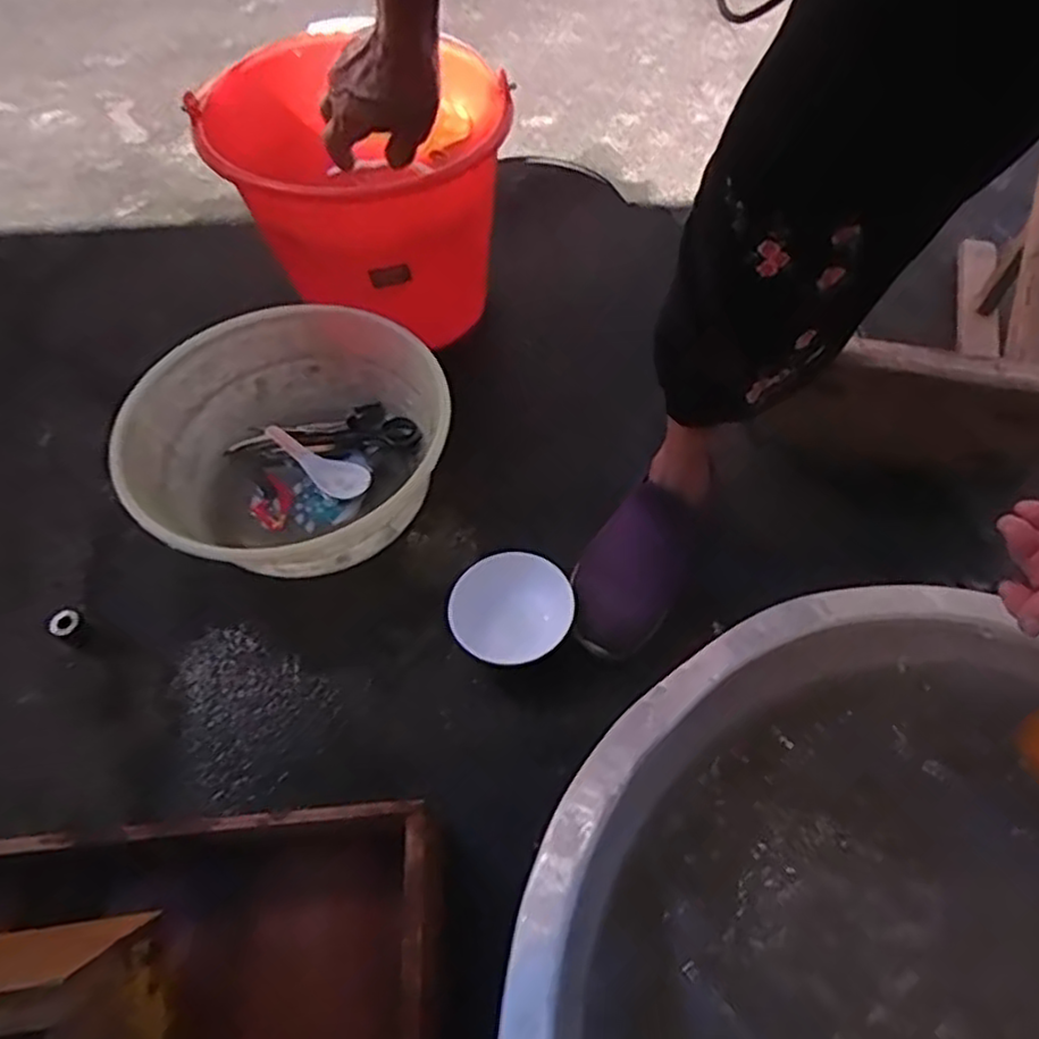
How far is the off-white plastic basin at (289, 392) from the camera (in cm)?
80.9
